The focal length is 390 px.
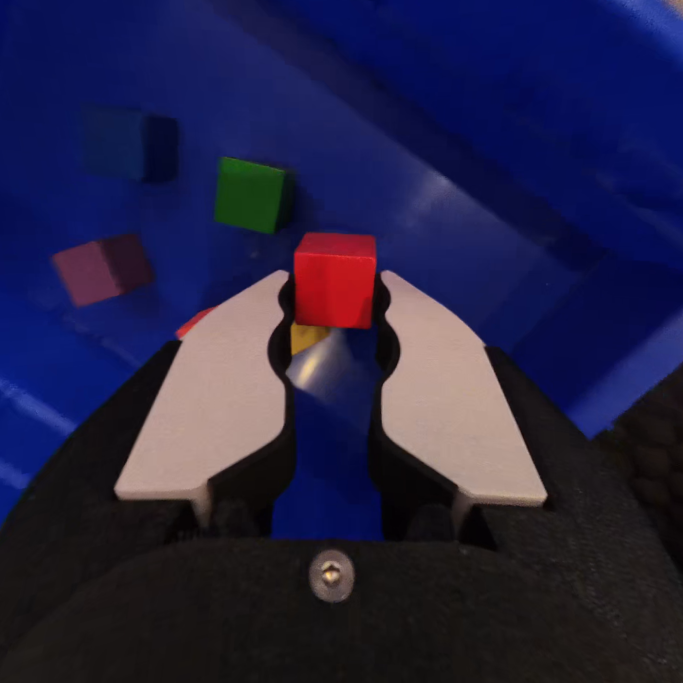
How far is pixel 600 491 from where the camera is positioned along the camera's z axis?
0.222 feet

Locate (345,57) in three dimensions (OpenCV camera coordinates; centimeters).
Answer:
(0.2, -11.4, 14.3)

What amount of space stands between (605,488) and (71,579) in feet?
0.264

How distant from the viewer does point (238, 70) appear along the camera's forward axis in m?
0.149

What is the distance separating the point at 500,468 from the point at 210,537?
48mm

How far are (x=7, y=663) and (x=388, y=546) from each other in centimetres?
4.4

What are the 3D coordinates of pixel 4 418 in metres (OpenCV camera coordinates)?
(-0.135, 0.029, 0.160)

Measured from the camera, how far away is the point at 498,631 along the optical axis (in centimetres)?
4.9

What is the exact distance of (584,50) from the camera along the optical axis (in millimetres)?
68

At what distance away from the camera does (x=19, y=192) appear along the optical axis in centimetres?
17.9

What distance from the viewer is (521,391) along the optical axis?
0.085 metres

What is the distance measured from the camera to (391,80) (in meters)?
0.139

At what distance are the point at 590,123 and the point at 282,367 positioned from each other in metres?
0.096

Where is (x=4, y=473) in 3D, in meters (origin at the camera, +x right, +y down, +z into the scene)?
(-0.123, 0.046, 0.148)

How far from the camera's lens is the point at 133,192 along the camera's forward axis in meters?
0.174

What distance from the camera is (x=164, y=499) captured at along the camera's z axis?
0.211ft
